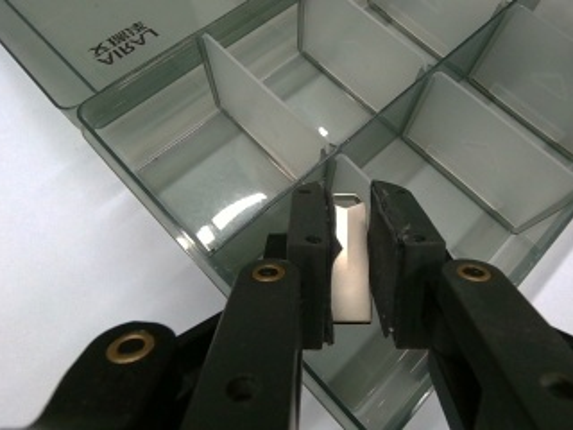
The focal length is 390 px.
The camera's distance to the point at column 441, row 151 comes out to 0.15 m.
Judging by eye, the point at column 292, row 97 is 0.18 m from the camera.
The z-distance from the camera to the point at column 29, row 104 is 0.18 m.
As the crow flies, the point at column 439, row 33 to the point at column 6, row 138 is 0.19 m.
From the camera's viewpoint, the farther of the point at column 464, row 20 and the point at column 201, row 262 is the point at column 464, row 20.
